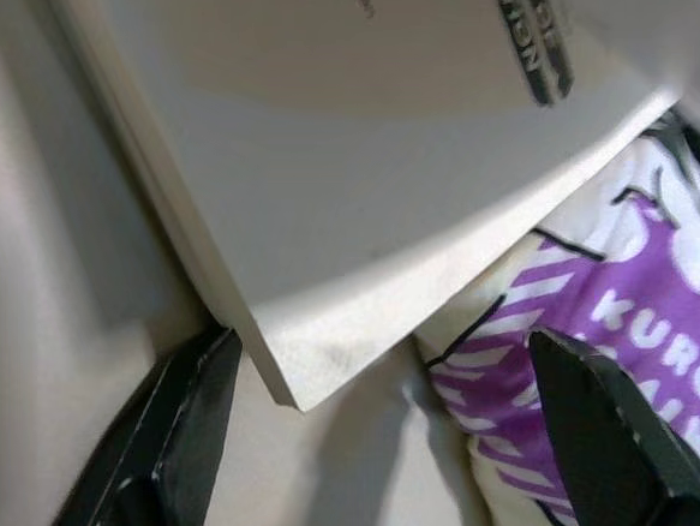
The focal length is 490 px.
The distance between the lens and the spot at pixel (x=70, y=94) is 8 cm.
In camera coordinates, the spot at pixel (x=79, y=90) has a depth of 9 cm.
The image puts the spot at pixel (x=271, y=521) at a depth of 11 cm.
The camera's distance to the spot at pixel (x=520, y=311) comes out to 14 cm.
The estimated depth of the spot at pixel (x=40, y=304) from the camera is 8 cm.
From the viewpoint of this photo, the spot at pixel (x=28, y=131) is 8 cm away.
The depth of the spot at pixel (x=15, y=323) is 7 cm.
